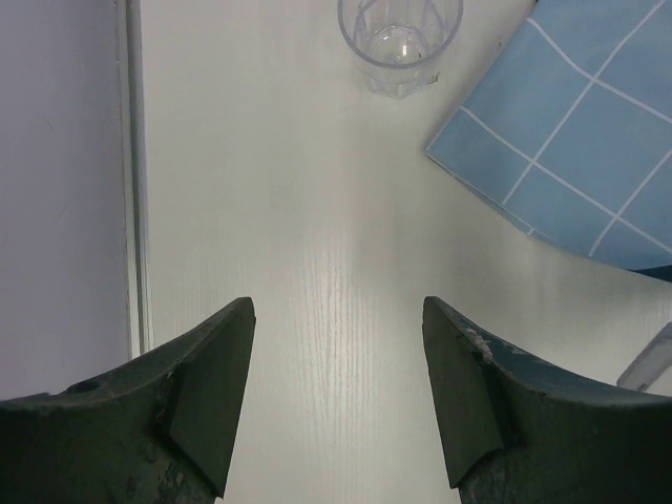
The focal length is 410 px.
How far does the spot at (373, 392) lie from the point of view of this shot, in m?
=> It's 0.37 metres away.
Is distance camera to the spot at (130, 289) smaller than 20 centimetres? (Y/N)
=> N
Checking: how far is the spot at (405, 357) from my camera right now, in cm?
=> The spot at (405, 357) sits about 37 centimetres away.
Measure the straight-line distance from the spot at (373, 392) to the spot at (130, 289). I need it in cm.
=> Estimated: 27 centimetres.
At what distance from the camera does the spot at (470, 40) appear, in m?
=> 0.35 metres or so.
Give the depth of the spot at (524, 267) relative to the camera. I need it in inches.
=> 14 inches, roughly.
